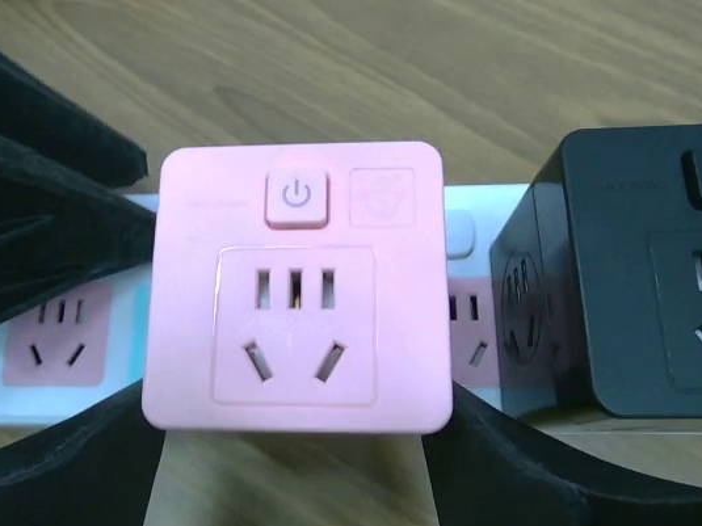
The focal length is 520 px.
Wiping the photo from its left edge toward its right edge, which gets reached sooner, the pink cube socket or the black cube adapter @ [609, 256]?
the pink cube socket

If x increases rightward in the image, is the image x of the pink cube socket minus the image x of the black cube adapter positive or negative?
negative

